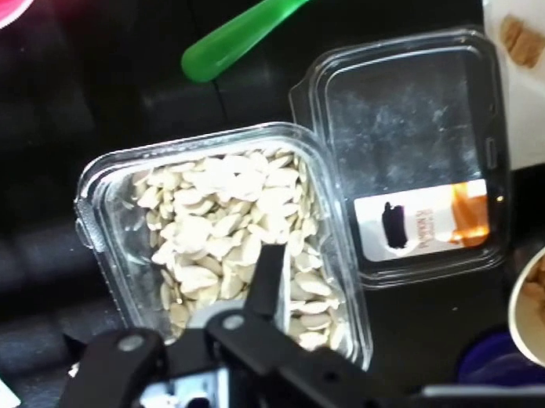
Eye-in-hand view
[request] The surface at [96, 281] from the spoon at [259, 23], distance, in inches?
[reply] 8.5 in
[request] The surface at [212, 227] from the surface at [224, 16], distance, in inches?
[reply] 5.0 in
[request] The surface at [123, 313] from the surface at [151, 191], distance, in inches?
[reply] 3.0 in
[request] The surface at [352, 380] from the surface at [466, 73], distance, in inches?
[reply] 11.9 in
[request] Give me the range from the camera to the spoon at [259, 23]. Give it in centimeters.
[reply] 33.9 cm
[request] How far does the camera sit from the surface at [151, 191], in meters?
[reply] 0.366 m
